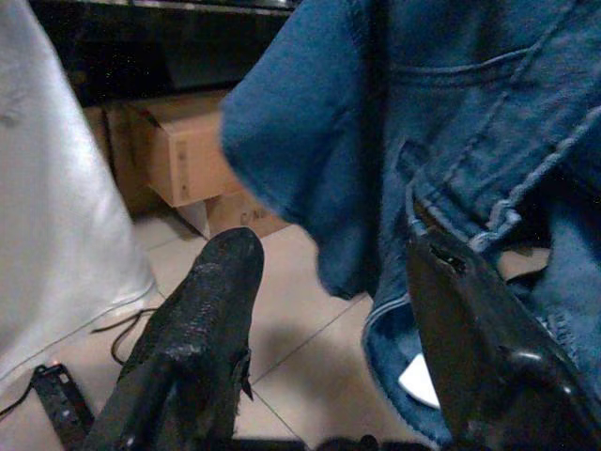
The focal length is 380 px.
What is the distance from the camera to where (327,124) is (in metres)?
0.23

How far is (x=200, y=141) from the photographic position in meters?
0.92

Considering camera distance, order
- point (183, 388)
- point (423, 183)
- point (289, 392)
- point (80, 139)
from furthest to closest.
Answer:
point (289, 392) > point (80, 139) > point (423, 183) > point (183, 388)

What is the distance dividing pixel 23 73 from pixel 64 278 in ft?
0.59

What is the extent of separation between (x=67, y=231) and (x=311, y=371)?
700mm

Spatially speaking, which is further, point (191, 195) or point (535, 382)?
point (191, 195)

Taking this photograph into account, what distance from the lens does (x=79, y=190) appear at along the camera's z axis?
0.31 meters

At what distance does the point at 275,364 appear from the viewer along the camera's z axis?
2.938 ft

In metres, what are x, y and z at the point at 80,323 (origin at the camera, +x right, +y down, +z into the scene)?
(-0.232, 0.103, 0.387)

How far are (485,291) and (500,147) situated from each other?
0.10 m

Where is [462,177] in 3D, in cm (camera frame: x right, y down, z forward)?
(6.6, -2.0, 16.0)

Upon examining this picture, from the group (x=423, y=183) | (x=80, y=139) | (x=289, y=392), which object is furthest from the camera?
(x=289, y=392)

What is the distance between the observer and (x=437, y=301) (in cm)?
8.0

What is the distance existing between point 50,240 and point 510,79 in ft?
1.14

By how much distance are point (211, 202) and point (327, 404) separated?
0.61 metres

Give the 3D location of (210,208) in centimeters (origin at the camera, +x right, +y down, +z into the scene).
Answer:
(-27.4, -4.5, 109.9)

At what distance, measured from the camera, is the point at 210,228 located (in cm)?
114.9

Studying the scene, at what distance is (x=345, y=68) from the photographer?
213mm

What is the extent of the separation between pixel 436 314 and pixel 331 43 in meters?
0.17

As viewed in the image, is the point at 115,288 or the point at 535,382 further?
the point at 115,288

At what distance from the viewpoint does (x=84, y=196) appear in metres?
0.32

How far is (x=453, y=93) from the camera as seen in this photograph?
16.8 centimetres

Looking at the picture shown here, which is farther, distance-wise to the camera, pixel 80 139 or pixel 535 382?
pixel 80 139
